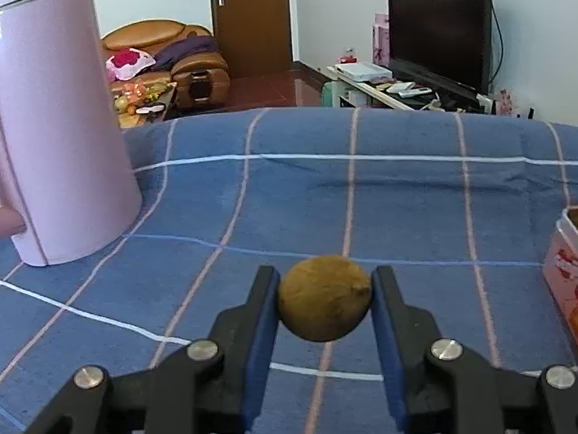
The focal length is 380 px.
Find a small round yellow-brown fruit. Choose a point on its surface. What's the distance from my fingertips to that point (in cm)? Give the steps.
Where the fingertips would meet: at (323, 280), depth ≈ 13.1 cm
Small round yellow-brown fruit: at (323, 299), depth ≈ 10.2 cm
Ahead = object depth - fingertip depth = 10.2 - 13.1 = -2.9 cm
Right of the fingertips ≈ 0.0 cm
Down from the fingertips ≈ -0.2 cm
Total distance = √(ahead² + right² + down²) = √((-2.9)² + 0.0² + (-0.2)²) = 2.9 cm
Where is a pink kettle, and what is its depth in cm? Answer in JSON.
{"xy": [28, 51], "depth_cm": 19.2}
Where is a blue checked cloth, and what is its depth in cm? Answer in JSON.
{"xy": [447, 209], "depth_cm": 28.0}
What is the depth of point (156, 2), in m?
3.515
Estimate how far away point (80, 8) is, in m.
0.221
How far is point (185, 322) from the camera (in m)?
0.204
